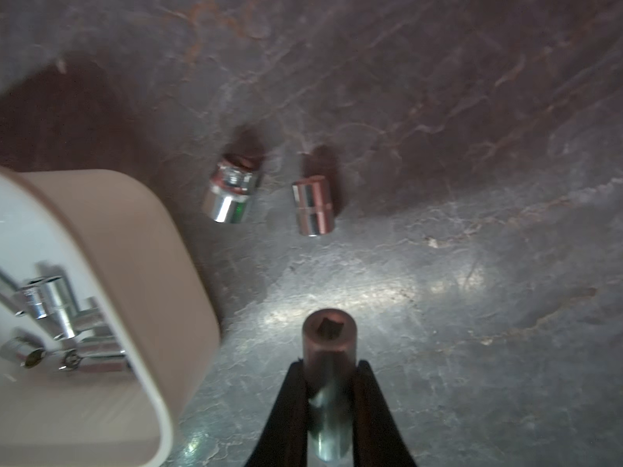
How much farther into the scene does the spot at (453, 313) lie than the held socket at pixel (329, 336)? About 2.7 inches.
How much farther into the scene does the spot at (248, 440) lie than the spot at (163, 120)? About 2.8 inches.
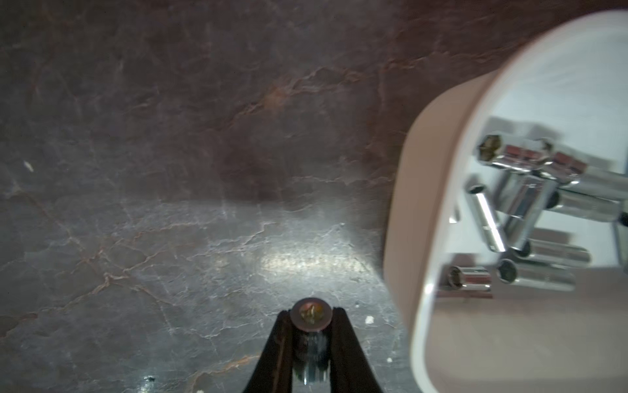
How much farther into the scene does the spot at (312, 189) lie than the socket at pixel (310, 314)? About 2.6 inches.
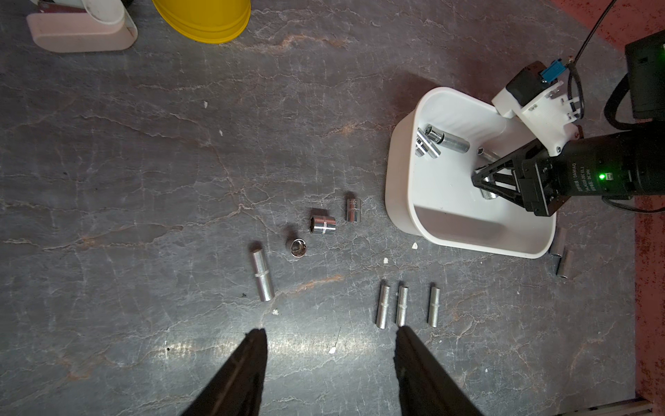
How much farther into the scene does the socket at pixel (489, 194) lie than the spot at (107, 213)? About 6.0 inches.
